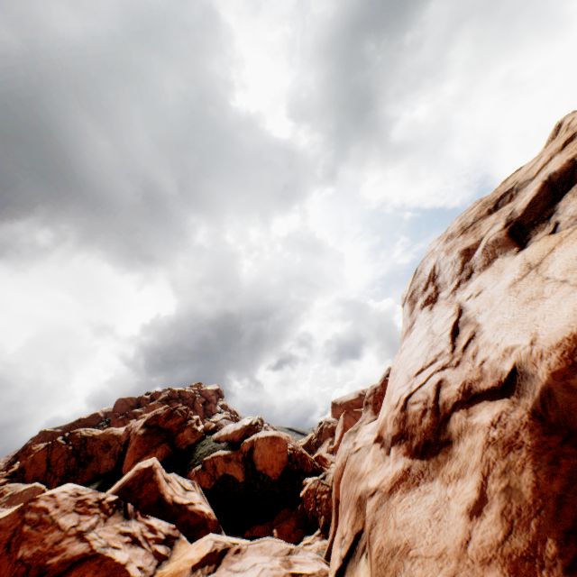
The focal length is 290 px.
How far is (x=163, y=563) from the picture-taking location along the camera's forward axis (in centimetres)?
1254

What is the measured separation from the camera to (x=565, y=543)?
3.38 meters

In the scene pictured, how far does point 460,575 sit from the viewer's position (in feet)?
13.3

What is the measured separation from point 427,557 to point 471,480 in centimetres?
138

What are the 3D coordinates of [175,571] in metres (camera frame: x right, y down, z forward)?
(-4.43, 11.06, 11.29)

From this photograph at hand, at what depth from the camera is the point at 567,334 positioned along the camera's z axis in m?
4.22

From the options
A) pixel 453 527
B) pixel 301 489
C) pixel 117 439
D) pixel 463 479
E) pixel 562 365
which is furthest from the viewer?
pixel 117 439

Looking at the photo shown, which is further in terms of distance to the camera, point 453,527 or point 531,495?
point 453,527

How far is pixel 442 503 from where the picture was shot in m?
5.25

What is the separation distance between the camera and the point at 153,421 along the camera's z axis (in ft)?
168

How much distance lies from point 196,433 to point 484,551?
52.7m

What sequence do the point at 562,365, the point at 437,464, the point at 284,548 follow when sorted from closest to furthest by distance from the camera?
the point at 562,365
the point at 437,464
the point at 284,548

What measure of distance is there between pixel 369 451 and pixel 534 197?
9.27 meters

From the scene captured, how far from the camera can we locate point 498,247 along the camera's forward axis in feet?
29.0

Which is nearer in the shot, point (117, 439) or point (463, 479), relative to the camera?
point (463, 479)

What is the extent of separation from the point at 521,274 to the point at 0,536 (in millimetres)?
20459

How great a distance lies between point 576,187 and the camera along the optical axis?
745 cm

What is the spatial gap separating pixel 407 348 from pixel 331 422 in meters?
74.4

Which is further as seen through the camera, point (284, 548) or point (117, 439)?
point (117, 439)

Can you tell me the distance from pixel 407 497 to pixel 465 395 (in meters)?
2.43

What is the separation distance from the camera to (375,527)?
5957 mm

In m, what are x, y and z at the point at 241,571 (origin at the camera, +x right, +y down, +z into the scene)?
(-1.49, 8.89, 9.07)

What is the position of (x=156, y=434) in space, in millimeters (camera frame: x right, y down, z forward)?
(-22891, 25234, 50000)
